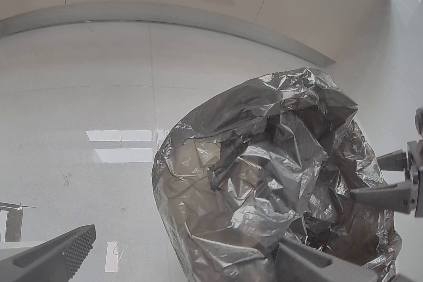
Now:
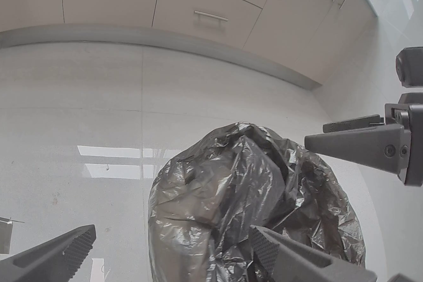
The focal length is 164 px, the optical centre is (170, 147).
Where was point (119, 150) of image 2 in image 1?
[131, 126]
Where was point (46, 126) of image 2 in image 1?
[54, 107]
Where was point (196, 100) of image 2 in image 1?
[209, 74]
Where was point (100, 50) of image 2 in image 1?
[105, 29]
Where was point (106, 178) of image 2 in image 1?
[119, 155]
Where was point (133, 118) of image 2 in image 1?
[144, 93]
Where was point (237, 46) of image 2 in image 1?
[248, 20]
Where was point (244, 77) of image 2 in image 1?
[257, 51]
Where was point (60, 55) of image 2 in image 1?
[64, 37]
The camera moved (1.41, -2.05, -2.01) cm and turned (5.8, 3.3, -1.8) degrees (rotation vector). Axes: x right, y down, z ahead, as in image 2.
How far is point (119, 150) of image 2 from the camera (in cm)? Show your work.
In image 1: (131, 126)
Lens distortion: small
With the camera's turn undone = (131, 126) rotated by (-5.8, -3.3, 1.8) degrees = (122, 141)
Parallax in y = 141 - 150 = -9 px, too small to triangulate
Depth by eye ≈ 39.1 cm
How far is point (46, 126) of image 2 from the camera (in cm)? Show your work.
In image 1: (54, 107)
Lens distortion: too large to triangulate
Depth by eye ≈ 37.6 cm
